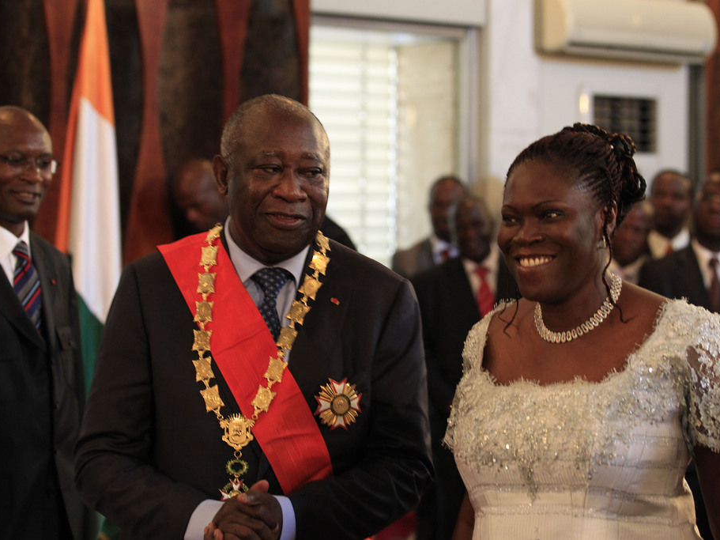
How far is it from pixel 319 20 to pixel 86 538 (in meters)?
3.47

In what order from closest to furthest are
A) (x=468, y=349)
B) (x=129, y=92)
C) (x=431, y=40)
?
(x=468, y=349) < (x=129, y=92) < (x=431, y=40)

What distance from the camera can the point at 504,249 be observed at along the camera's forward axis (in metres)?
1.88

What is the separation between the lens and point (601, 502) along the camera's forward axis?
1776mm

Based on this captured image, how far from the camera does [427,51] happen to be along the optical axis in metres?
5.96

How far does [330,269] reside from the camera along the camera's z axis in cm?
200

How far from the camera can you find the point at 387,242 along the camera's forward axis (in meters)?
6.10

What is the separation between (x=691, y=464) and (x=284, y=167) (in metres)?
1.69

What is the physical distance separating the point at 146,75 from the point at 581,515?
3.66 metres

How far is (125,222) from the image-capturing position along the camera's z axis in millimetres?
4634

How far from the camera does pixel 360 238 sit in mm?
6039

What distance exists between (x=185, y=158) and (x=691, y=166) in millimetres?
3851

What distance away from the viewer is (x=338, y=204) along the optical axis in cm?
598

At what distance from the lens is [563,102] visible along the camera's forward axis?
5.98m

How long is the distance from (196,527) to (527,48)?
4778 mm

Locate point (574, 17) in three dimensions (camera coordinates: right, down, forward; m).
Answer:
(1.39, -1.63, 5.68)

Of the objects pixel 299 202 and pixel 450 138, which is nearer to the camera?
pixel 299 202

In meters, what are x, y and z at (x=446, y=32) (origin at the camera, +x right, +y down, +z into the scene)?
(0.57, -1.55, 5.74)

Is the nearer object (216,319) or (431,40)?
(216,319)

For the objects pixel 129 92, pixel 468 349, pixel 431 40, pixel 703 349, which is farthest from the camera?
pixel 431 40

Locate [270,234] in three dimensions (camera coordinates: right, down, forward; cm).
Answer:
(-19, -8, 188)

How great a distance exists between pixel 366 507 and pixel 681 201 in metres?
3.99
